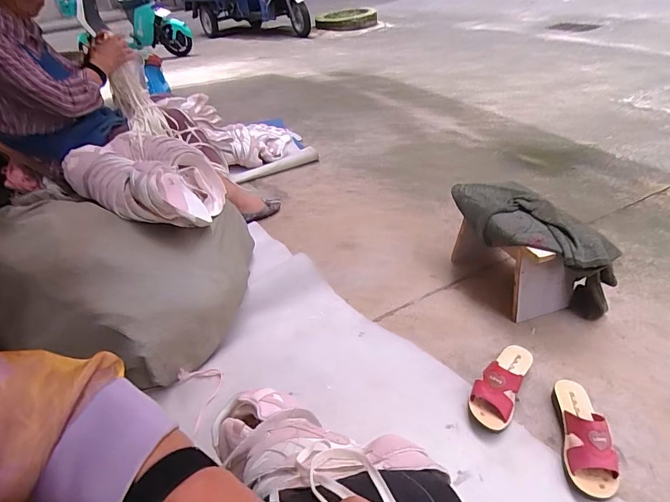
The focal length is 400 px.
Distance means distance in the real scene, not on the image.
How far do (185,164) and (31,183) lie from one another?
1.481 ft

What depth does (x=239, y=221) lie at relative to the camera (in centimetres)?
120.9

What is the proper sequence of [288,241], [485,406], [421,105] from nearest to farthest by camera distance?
[485,406], [288,241], [421,105]

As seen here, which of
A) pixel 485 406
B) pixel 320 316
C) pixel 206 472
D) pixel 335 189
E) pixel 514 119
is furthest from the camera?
pixel 514 119

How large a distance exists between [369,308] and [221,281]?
407 mm

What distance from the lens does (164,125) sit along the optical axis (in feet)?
4.275

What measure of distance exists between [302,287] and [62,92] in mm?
816

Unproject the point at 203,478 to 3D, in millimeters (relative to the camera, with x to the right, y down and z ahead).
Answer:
(-78, 135, 238)

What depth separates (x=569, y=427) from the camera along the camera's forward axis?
760 mm

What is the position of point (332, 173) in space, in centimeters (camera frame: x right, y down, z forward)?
(-1.3, -35.2, 181.0)

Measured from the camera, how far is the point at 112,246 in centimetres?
93.5

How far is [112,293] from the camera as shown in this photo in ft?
2.830

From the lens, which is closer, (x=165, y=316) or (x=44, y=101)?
(x=165, y=316)

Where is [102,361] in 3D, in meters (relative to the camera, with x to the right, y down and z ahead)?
(-0.169, 0.080, 0.291)

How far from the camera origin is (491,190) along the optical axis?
1.110 metres

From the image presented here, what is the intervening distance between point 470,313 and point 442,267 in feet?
0.649

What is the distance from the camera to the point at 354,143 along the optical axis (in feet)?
6.808

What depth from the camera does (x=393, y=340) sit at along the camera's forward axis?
1.002m

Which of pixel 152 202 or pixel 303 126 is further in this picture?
pixel 303 126

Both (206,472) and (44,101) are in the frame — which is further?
(44,101)

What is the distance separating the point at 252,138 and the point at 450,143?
97.1cm

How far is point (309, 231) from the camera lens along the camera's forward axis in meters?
1.472

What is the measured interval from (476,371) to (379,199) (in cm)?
85.0
